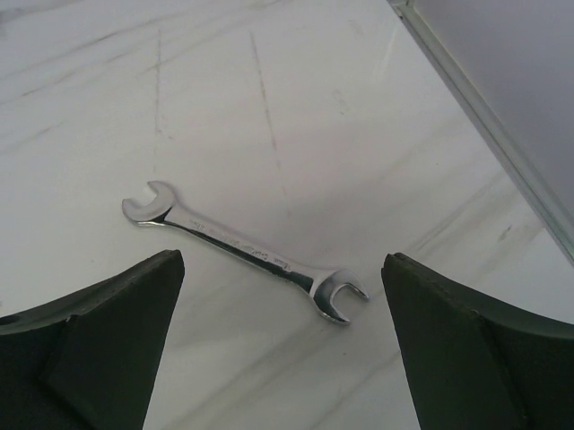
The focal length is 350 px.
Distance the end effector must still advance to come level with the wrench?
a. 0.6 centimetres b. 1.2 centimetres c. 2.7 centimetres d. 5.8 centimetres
c
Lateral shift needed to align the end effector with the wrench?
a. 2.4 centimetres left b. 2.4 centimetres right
b
